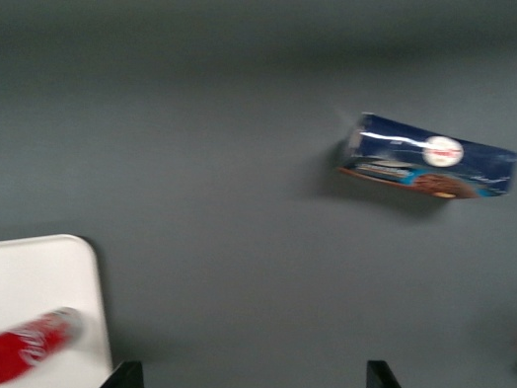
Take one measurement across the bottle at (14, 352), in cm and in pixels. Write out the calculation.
True size ~ 4.7 cm
Edges: (5, 331), (23, 374)
Apparent size = sqrt((23 - 5)**2 + (374 - 331)**2) = 47 px
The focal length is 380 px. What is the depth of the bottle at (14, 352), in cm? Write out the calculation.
Depth = focal length * true size / apparent size = 380 * 4.7 / 47 = 38.0 cm
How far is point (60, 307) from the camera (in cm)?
48.7
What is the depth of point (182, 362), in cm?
49.2
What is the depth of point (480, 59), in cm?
47.8
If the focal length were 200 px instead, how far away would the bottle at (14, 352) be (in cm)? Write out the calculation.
Depth = focal length * true size / apparent size = 200 * 4.7 / 47 = 20.0 cm
